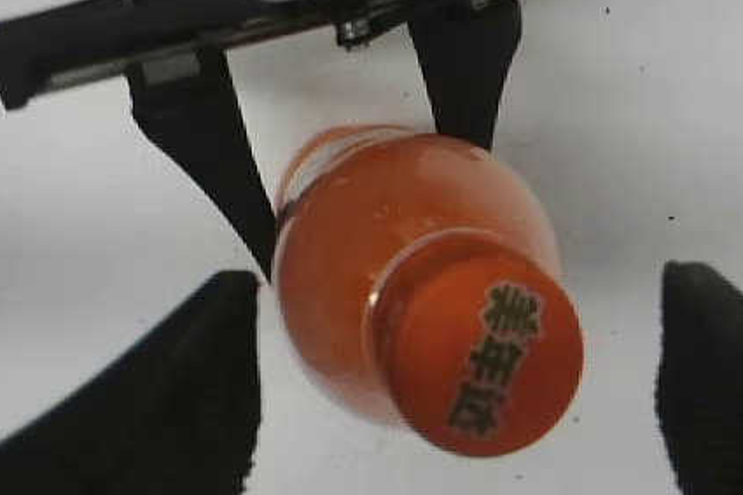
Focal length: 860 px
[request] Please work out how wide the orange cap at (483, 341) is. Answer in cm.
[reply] 2.9 cm
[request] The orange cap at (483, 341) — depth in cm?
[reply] 12.2 cm
